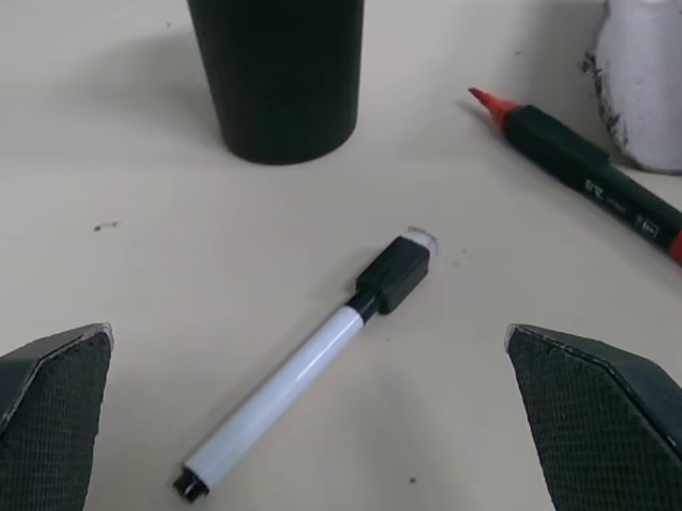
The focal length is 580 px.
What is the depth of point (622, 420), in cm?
7.0
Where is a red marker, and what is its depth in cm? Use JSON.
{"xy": [539, 137], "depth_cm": 20.6}
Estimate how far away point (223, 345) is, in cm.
16.5
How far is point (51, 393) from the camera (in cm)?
7.7
